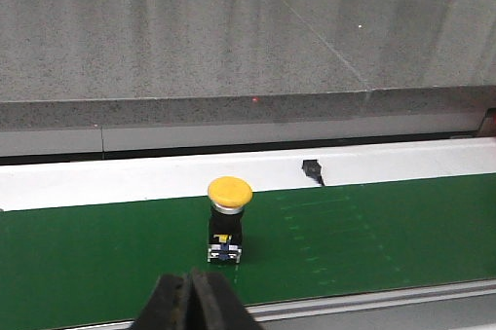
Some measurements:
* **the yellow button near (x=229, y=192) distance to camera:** 402 mm
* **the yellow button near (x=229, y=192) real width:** 37 mm
